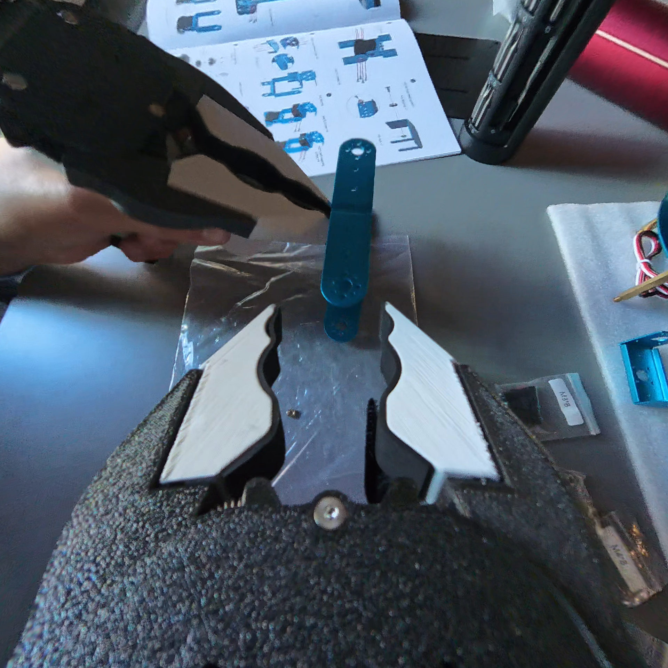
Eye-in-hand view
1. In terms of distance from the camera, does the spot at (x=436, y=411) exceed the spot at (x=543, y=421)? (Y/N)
N
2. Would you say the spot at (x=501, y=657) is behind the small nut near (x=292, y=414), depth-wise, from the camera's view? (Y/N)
N
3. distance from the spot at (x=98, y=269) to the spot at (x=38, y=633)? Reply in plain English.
From the spot at (x=98, y=269) to the spot at (x=38, y=633) it is 25.4 cm.
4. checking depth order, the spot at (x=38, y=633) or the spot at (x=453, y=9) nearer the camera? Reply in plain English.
The nearer to the camera, of the spot at (x=38, y=633) and the spot at (x=453, y=9), is the spot at (x=38, y=633).
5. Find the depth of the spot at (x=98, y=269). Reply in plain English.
The camera sees the spot at (x=98, y=269) at a depth of 22.6 cm.
